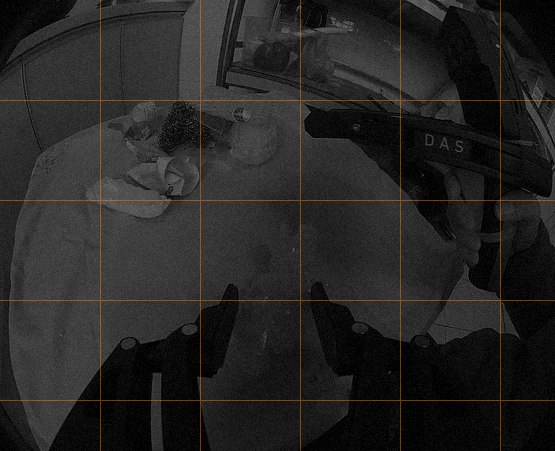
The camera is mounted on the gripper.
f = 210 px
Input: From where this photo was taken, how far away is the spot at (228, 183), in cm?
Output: 21.9 centimetres.
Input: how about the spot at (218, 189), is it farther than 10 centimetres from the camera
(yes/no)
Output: Yes.
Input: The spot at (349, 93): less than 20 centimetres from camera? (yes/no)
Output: No.
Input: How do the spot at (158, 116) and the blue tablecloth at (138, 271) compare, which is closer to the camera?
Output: The blue tablecloth at (138, 271).
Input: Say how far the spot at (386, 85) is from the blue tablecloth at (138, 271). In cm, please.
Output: 97.1 centimetres.
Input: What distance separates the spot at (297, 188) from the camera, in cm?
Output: 23.6 centimetres.
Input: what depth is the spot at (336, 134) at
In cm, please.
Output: 12.4 centimetres.
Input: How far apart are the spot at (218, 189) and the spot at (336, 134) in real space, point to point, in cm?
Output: 13.3 centimetres.
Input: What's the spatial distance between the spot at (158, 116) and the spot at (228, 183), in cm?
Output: 18.8 centimetres.
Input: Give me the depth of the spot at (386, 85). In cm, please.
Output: 62.3 centimetres.
